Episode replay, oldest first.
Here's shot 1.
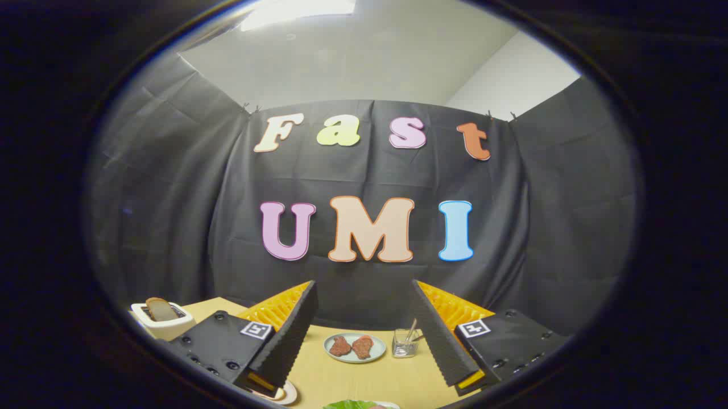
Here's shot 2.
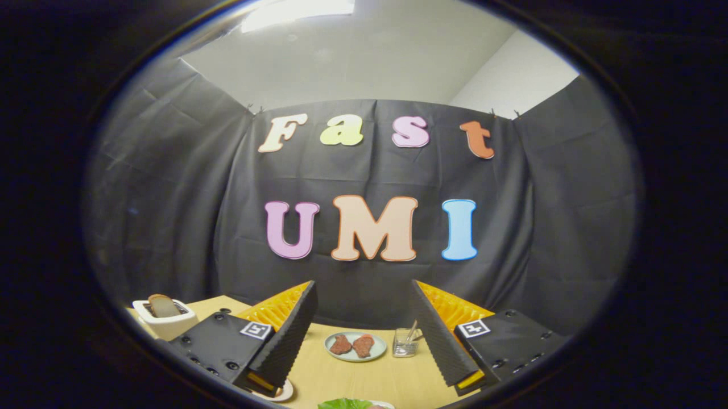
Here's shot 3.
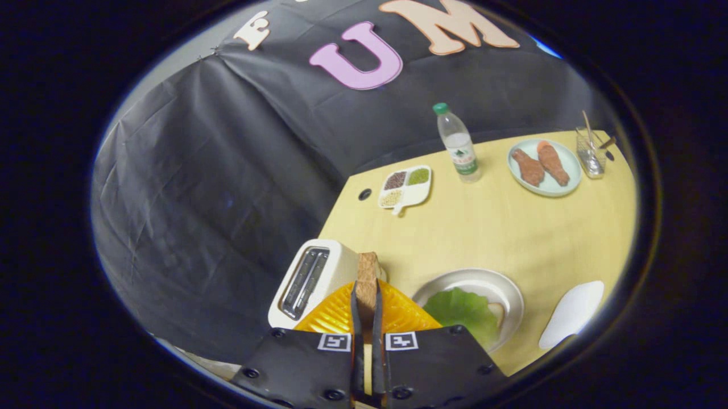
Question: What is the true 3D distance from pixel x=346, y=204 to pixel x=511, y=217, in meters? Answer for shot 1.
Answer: 0.779

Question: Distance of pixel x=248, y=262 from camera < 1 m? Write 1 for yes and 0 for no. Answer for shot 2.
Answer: 1

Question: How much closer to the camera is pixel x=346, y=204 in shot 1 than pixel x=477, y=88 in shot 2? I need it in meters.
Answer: 0.406

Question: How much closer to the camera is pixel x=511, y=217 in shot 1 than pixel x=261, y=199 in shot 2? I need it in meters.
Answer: 0.114

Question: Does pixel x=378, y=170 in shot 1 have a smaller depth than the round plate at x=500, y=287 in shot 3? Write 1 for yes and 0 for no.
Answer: 0

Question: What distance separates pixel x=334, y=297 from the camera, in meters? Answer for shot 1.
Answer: 0.700

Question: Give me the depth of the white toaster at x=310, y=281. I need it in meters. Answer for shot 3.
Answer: 0.268

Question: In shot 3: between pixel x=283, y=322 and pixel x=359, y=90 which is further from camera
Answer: pixel x=359, y=90

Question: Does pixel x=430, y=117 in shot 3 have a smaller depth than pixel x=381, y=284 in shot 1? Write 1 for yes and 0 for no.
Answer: 1

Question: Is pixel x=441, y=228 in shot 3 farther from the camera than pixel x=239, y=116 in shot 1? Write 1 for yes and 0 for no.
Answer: 0

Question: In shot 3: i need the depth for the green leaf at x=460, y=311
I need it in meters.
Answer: 0.223

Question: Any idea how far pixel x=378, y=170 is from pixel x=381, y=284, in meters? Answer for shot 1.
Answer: 0.560

